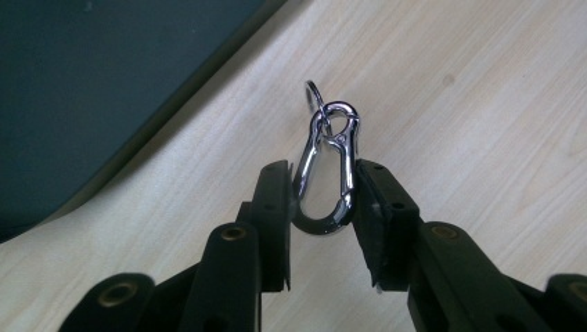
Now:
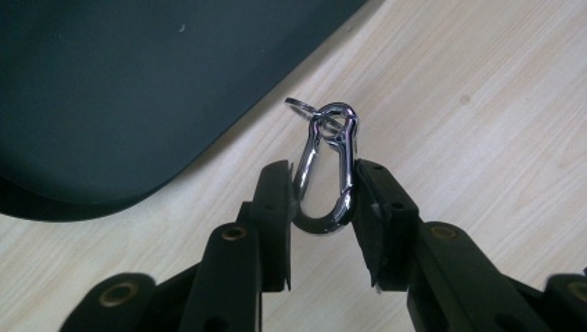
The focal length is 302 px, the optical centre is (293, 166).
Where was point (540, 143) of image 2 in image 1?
[543, 128]
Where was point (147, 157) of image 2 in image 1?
[58, 169]
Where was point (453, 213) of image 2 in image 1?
[445, 215]
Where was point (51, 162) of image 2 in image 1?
out of view
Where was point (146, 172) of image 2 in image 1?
[57, 188]
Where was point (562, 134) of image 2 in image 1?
[569, 117]
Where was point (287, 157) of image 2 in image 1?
[234, 160]
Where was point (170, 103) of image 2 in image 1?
[82, 100]
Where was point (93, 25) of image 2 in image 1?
out of view
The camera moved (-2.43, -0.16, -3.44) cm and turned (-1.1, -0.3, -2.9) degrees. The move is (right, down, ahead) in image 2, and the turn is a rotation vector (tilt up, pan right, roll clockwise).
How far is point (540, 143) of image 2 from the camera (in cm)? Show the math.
Same point in image 1: (543, 128)
Lens distortion: small
Corrected for the turn = (543, 128) rotated by (1.1, 0.3, 2.9) degrees = (548, 135)
Shift in x = 548 - 540 = 8 px, too small to triangulate
Estimated depth ≈ 19.6 cm
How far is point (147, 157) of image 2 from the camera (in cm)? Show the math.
Same point in image 1: (58, 169)
Lens distortion: small
Corrected for the turn = (58, 169) rotated by (1.1, 0.3, 2.9) degrees = (61, 151)
Shift in x = 61 - 147 = -86 px
Pixels from centre = 61 - 293 = -232 px
Depth = (focal length · move right - pixels from centre · move ahead) / shift = (302 · (-2.43) - (-232) · (-3.44)) / (-86) = (-733.86 - 798.08) / (-86) = -1531.94 / (-86) = 17.8 cm
